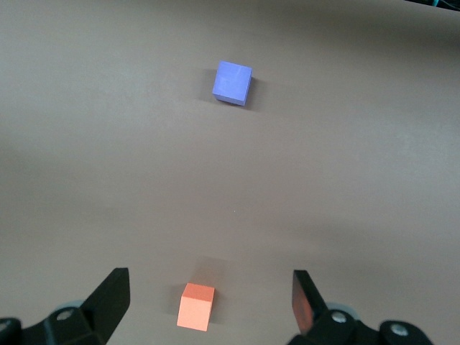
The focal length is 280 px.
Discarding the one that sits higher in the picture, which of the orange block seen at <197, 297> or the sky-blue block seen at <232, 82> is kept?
the orange block
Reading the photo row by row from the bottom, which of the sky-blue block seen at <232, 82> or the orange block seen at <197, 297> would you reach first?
the orange block
